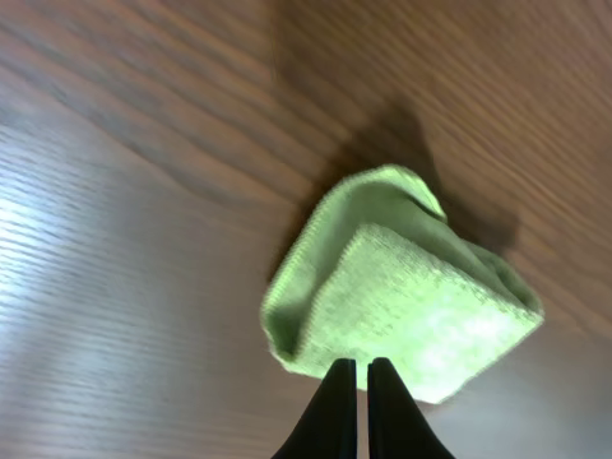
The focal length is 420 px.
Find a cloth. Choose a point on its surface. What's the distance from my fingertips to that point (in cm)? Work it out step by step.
Where the fingertips would meet: at (351, 377), depth ~ 9.5 cm
Cloth: at (390, 291), depth ~ 20.8 cm
Forward = object depth - fingertip depth = 20.8 - 9.5 = 11.3 cm
Right of the fingertips ~ 1.9 cm
Down from the fingertips ~ -0.3 cm
Total distance = sqrt(forward**2 + right**2 + down**2) = sqrt(11.3**2 + 1.9**2 + (-0.3)**2) = 11.5 cm
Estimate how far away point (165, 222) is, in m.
0.198
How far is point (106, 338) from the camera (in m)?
0.209
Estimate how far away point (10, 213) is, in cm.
17.2
